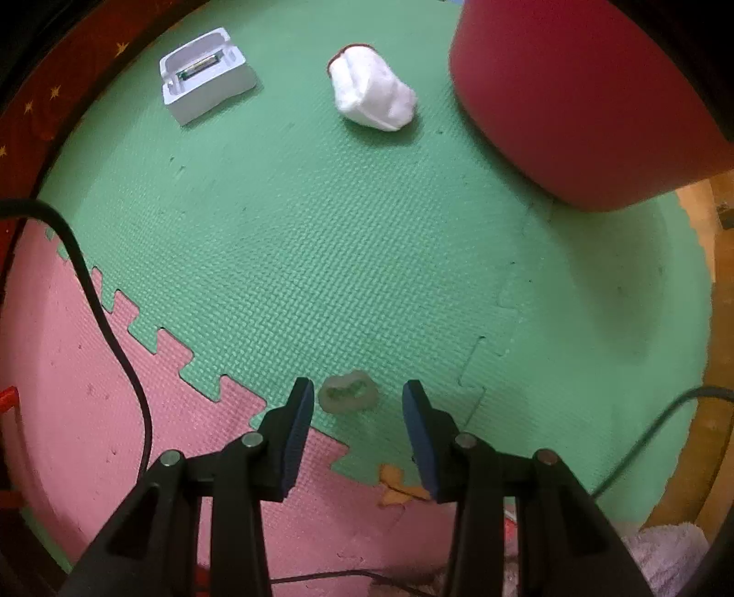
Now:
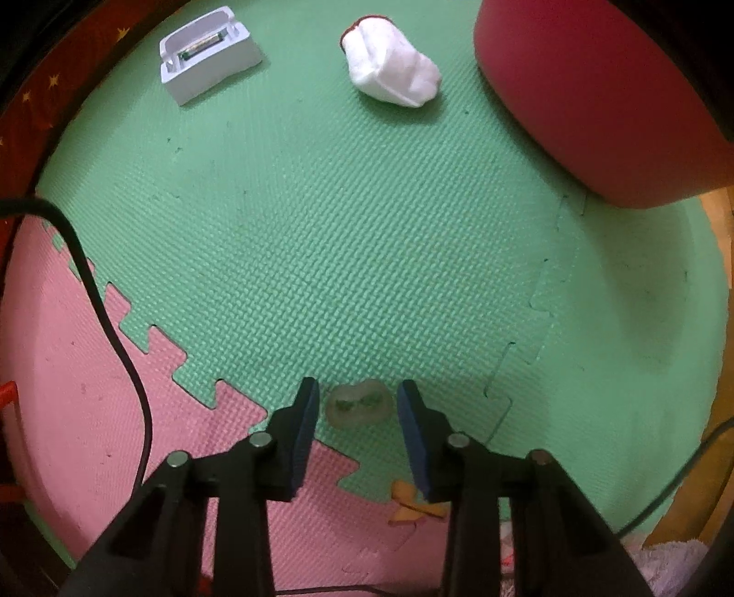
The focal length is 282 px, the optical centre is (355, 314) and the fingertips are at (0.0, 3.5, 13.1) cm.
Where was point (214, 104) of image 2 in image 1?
[214, 125]
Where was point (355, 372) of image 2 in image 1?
[343, 364]
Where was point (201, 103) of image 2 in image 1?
[201, 124]
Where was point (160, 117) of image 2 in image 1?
[162, 135]
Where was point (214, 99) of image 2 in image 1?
[213, 121]
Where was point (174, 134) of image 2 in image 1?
[177, 153]
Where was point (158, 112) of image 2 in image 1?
[160, 130]
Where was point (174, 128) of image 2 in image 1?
[176, 147]
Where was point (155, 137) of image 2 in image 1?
[159, 155]
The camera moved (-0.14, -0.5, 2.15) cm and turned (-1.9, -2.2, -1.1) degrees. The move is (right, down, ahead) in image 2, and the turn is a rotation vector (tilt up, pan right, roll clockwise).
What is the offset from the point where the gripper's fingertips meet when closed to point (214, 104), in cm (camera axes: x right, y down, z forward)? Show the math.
In image 1: (214, 125)
Lens distortion: too large to triangulate
Estimated depth ≈ 13.6 cm
Right of the camera ≈ -9.7 cm
Down from the camera ≈ -14.6 cm
From the fingertips = (right, down, depth) − fingertips = (-9.7, -14.6, 13.6) − (0.0, 3.5, 13.1) = (-9.7, -18.1, 0.5) cm
Would the fingertips close on that exact spot? no
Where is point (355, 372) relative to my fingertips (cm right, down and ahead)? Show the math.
In image 1: (343, 364)
Lens distortion: small
With the camera's turn undone = (343, 364) rotated by (1.9, 2.2, 1.1) degrees = (353, 354)
Shift in y = 354 − 372 = -18 px
Pixels from centre = 354 − 314 = 40 px
Depth = (focal length × move down − pixels from centre × move ahead) / shift = (282 × (-0.5) − 40 × 2.15) / (-18) = (-141 − 86) / (-18) = -227 / (-18) = 12.6 cm
Right of the camera = (x − centre x) × depth / focal length = (355 − 355) × 12.6 / 282 = 0.0 cm
Down from the camera = (y − centre y) × depth / focal length = (372 − 314) × 12.6 / 282 = 2.6 cm
From the fingertips = (right, down, depth) − fingertips = (0.0, 2.6, 12.6) − (0.0, 3.5, 13.1) = (0.0, -0.9, -0.5) cm
Would the fingertips close on that exact spot? yes
